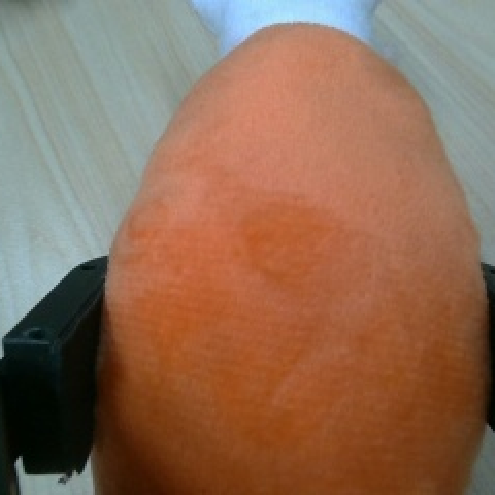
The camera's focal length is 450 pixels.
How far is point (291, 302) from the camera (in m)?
0.060
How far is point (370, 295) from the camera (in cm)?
6.1
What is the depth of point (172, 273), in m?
0.064
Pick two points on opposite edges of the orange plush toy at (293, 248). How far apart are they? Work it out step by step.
Real span ~ 6.0 cm
Opposite edges: (115, 246), (478, 251)
Span in pixels = sqrt((478 - 115)**2 + (251 - 246)**2) = 363 px
